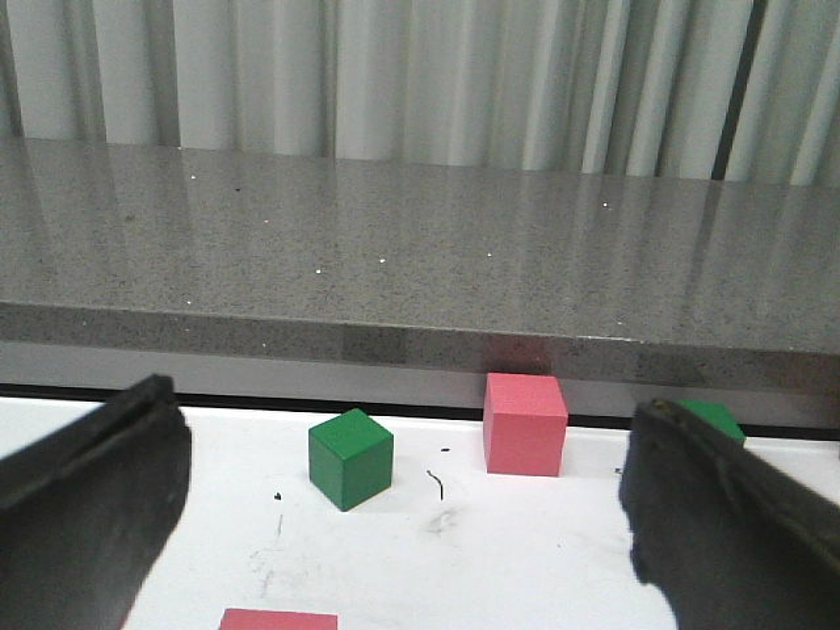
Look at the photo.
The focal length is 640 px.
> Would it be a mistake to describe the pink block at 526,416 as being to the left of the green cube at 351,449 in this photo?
yes
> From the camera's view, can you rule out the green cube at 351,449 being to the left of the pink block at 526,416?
no
